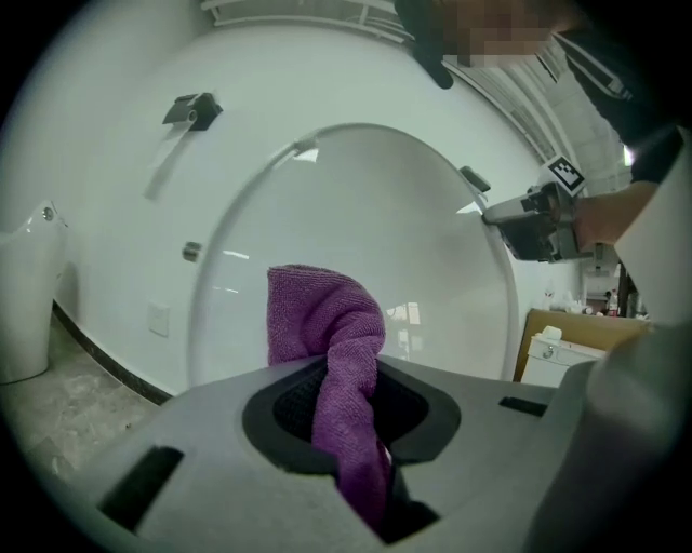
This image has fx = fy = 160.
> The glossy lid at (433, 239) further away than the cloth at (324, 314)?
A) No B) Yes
B
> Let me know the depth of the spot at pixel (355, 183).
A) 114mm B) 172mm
B
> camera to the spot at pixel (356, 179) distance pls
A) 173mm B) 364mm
A
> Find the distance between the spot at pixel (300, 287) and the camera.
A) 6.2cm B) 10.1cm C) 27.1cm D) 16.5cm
B
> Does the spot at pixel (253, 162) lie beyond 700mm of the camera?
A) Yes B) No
B
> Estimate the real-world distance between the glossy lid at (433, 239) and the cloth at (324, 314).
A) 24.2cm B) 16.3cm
B
